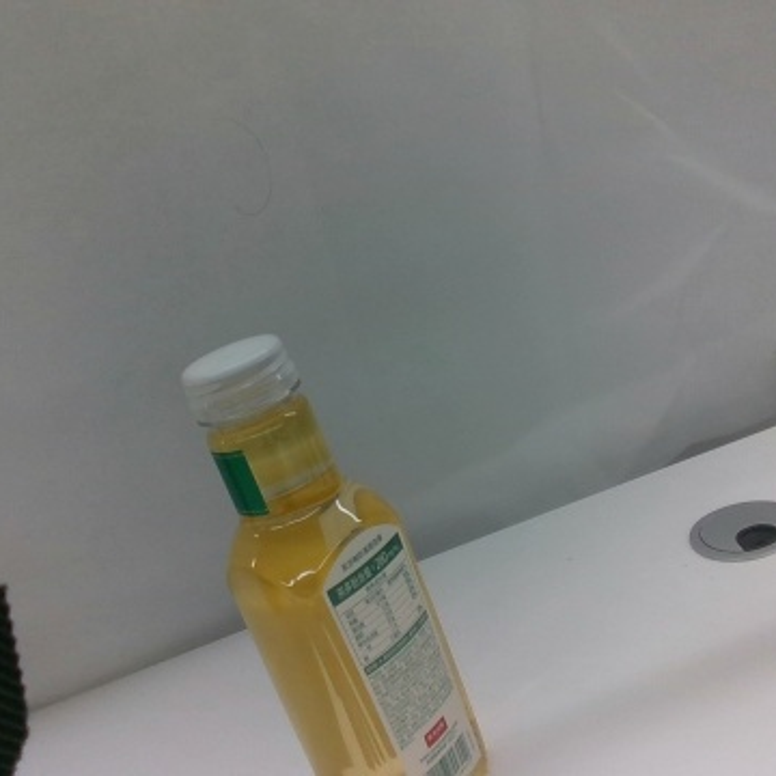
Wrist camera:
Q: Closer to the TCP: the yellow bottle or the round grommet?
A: The yellow bottle
